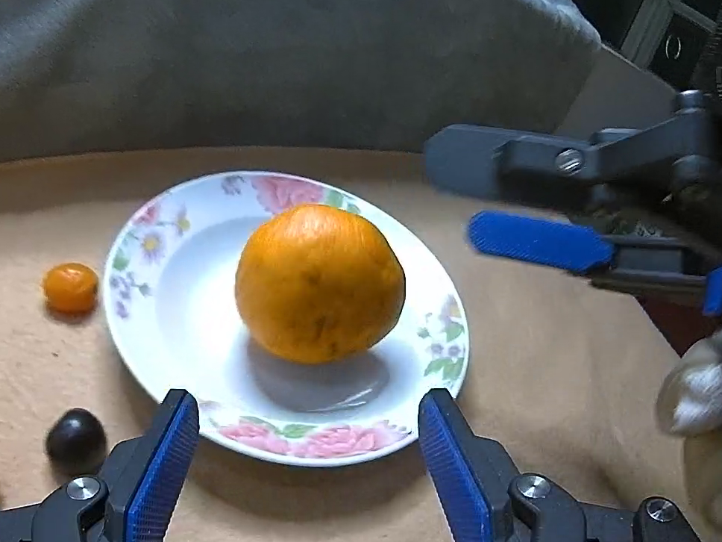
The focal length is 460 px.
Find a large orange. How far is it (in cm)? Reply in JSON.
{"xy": [319, 281], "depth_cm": 17.4}
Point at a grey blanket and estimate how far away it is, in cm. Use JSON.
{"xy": [95, 30], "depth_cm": 20.0}
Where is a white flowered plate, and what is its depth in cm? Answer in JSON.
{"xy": [170, 306], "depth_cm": 20.8}
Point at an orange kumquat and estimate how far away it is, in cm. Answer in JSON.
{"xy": [71, 289], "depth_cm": 19.4}
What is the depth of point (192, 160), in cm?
28.7
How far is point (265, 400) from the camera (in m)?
0.191
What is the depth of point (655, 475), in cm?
21.6
